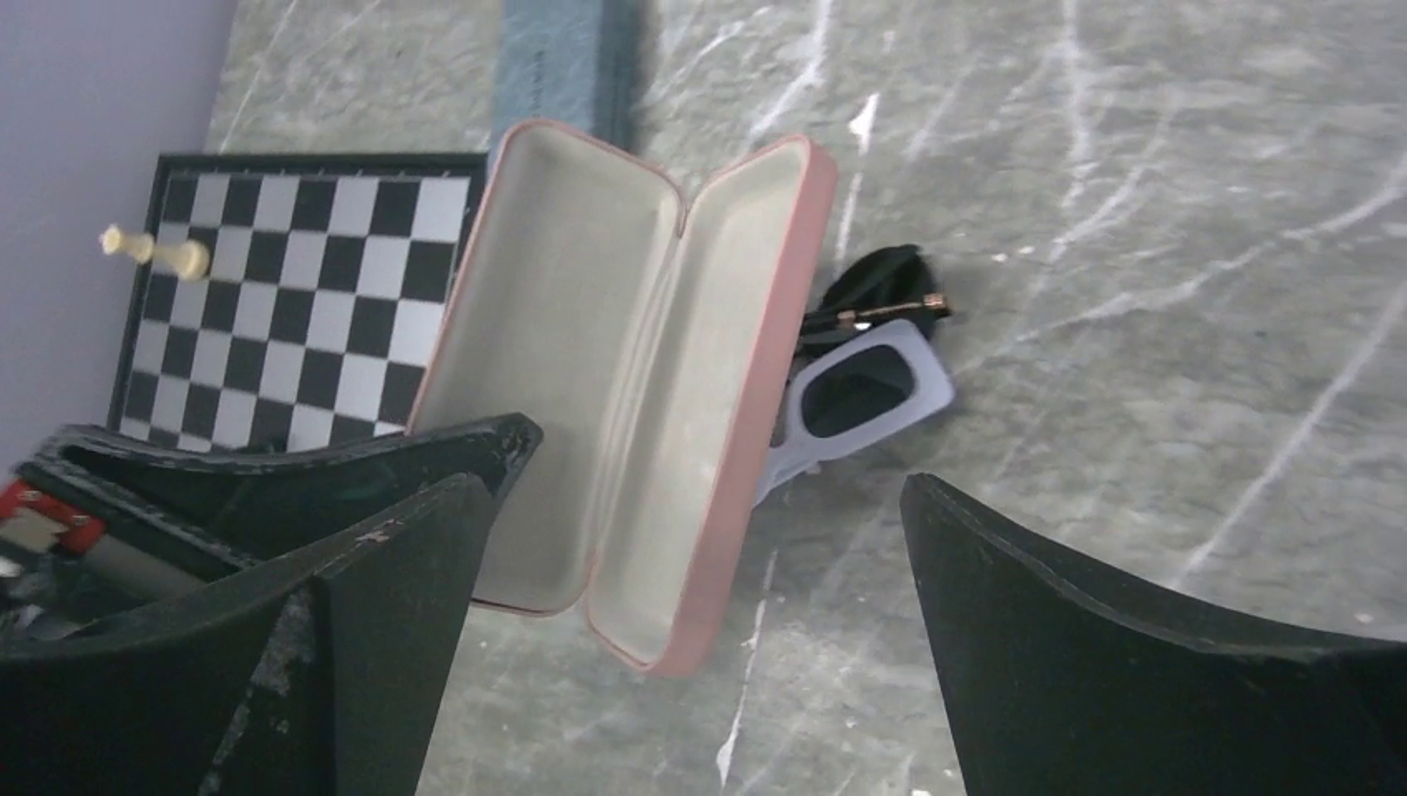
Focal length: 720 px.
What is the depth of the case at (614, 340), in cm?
25.6
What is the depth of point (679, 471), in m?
0.23
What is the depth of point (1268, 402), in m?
0.26
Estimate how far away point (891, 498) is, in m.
0.31
